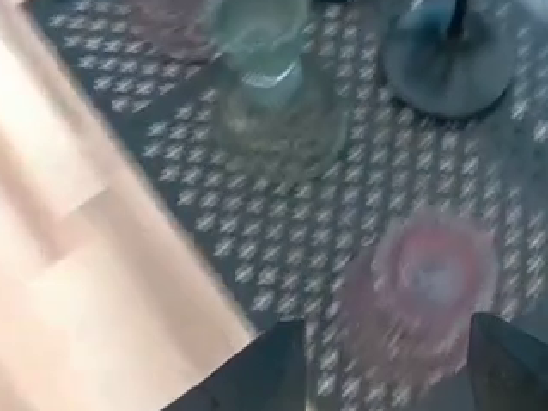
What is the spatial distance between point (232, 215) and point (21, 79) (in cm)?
29.2

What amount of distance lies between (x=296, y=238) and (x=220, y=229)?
0.037 metres

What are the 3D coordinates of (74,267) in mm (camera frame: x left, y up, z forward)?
(144, -46, 427)

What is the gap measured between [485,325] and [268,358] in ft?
0.130

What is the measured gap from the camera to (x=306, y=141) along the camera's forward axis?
10.51 inches

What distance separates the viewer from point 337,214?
0.274 m

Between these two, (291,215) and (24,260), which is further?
(24,260)

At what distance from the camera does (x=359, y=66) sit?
0.297m

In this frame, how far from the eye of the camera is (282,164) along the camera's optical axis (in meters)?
0.274

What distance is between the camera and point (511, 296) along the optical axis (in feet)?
0.821

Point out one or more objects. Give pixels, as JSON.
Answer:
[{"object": "pink cup", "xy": [423, 281]}]

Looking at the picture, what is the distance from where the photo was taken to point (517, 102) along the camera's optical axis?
0.916 feet

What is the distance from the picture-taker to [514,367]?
7.9 cm

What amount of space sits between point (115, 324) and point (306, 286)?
0.654 feet

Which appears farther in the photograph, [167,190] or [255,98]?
[167,190]

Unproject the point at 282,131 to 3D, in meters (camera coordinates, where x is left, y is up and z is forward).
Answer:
(-0.005, 0.033, 0.259)

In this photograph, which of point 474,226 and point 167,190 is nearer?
point 474,226

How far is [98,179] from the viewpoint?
0.446 metres
